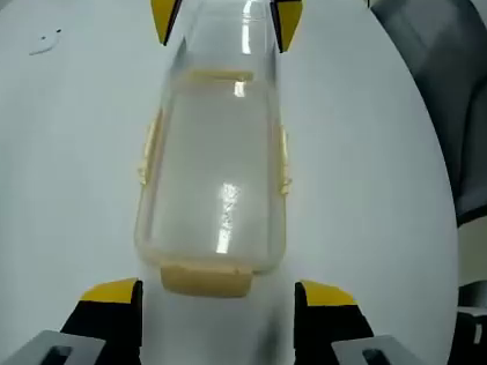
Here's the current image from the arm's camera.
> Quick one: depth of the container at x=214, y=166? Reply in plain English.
The camera sees the container at x=214, y=166 at a depth of 7.9 in.
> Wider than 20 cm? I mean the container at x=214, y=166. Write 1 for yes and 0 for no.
0
